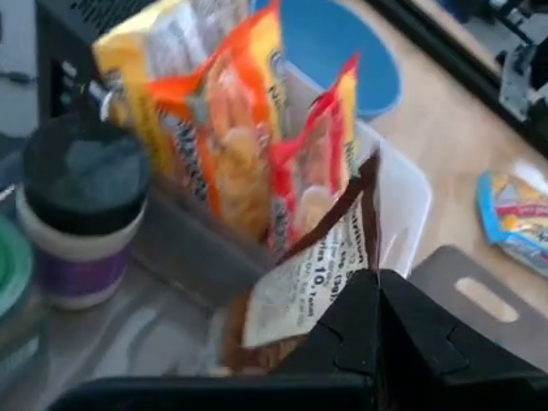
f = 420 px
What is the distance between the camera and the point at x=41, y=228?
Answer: 17.4 centimeters
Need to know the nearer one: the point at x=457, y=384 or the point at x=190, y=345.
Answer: the point at x=457, y=384
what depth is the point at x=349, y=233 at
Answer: 12.6 centimeters
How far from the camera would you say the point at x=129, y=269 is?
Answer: 26.7 centimeters
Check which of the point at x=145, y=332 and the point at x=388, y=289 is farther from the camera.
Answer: the point at x=145, y=332
